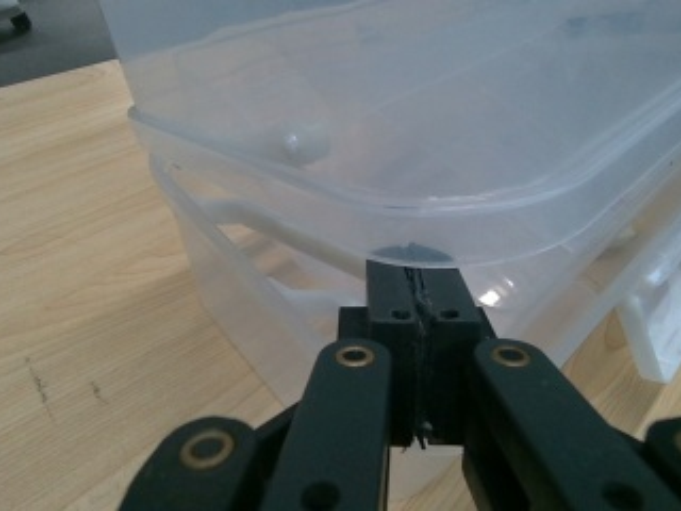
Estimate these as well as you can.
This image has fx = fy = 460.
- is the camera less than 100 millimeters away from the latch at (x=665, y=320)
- No
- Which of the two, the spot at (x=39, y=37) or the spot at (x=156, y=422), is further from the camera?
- The spot at (x=39, y=37)
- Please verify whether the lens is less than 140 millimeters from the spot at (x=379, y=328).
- Yes
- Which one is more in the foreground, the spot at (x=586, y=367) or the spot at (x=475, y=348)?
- The spot at (x=475, y=348)
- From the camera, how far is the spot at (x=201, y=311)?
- 269 millimeters
